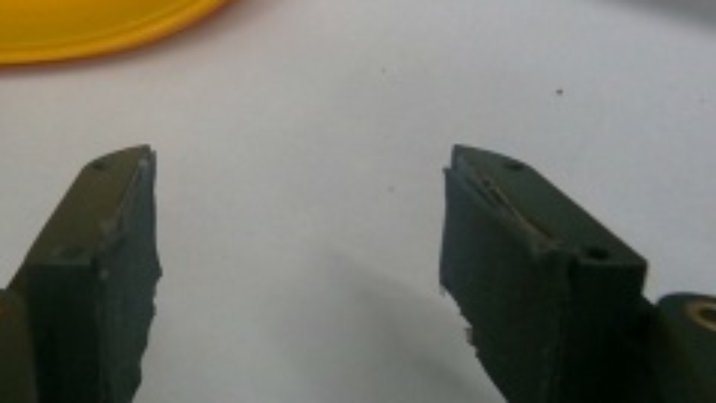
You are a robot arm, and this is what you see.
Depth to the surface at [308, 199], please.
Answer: About 14.5 centimetres.
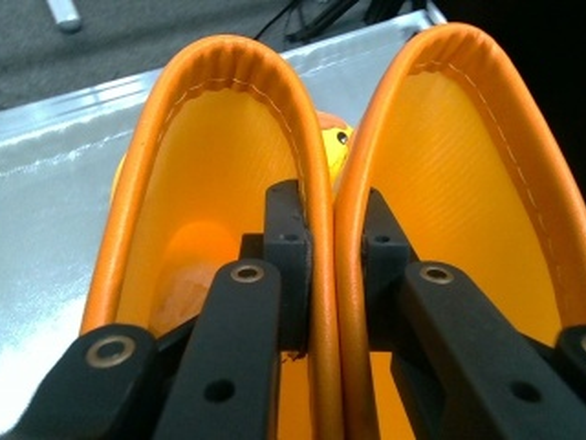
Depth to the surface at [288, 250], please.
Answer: About 8.2 centimetres.
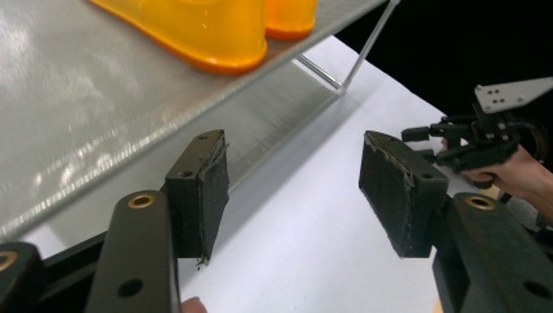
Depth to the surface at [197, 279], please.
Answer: About 29.3 centimetres.
